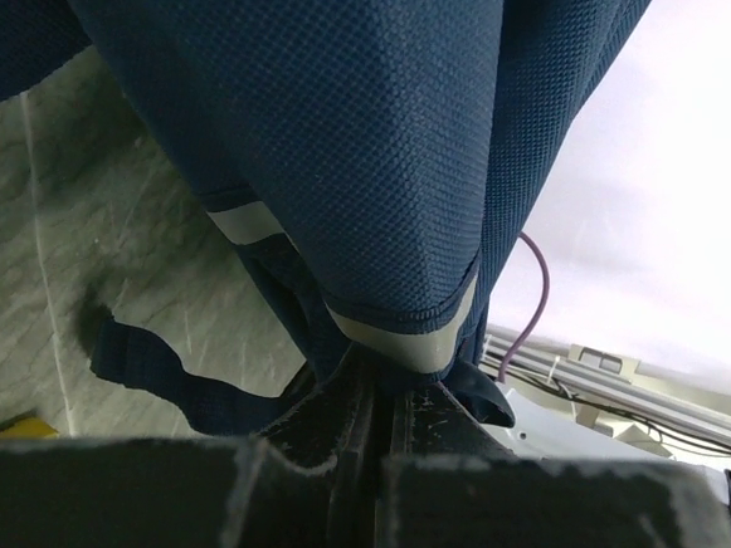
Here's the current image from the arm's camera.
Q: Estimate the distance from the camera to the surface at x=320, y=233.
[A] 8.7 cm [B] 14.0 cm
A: A
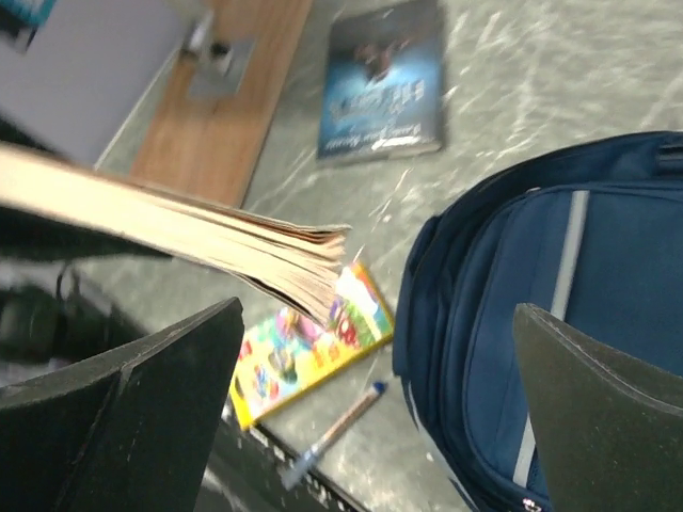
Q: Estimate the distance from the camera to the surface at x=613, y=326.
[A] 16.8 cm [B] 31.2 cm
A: B
